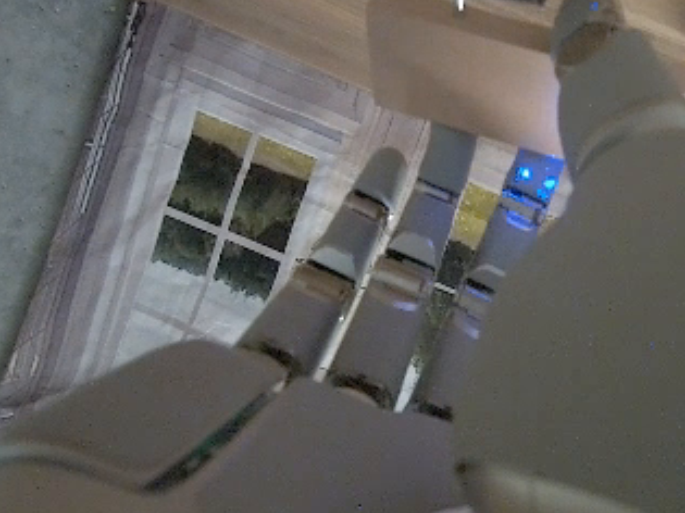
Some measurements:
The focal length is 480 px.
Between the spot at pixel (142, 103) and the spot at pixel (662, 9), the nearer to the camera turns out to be the spot at pixel (662, 9).
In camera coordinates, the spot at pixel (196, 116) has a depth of 0.711 m.
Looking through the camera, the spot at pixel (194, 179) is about 0.710 m away.
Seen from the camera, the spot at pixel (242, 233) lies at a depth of 0.688 m.
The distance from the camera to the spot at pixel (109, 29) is 0.768 m.
